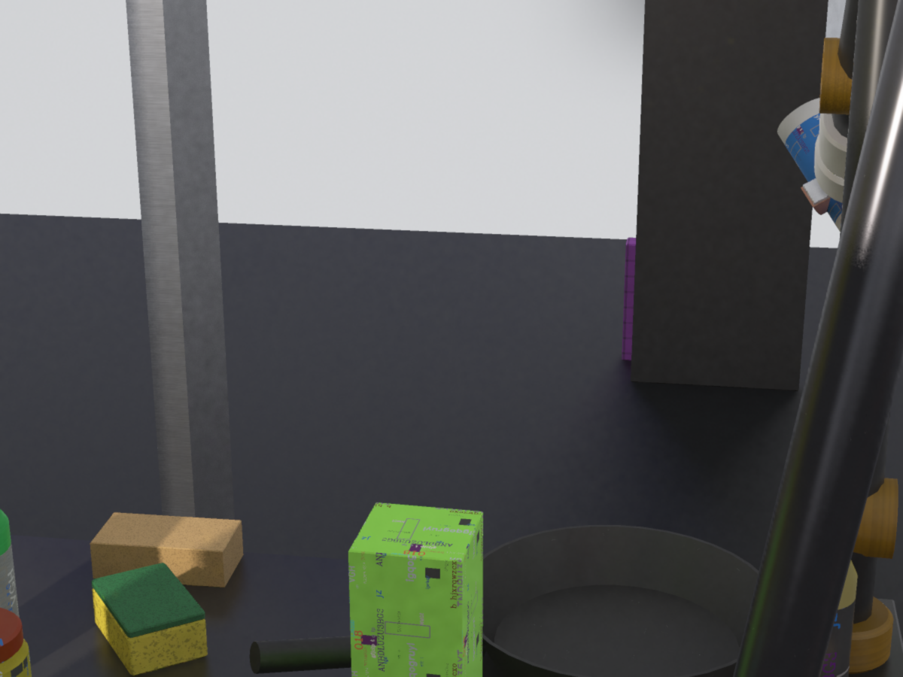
- the pan at (x=589, y=608) to the box at (x=171, y=545) straight line: 1.1 ft
- sensor-to-box at (x=171, y=545) distance: 4.3 ft
- camera proximity the sponge at (x=149, y=618) vs the point at (x=248, y=410): the sponge at (x=149, y=618)
- less depth (the pan at (x=589, y=608) vs the point at (x=433, y=611)): the point at (x=433, y=611)
- deeper object, the point at (x=878, y=584) vs the point at (x=162, y=646): the point at (x=878, y=584)
- spatial distance the point at (x=588, y=600) to the point at (x=162, y=646): 1.1 ft
- the point at (x=588, y=600) z distance from camera: 4.2 ft
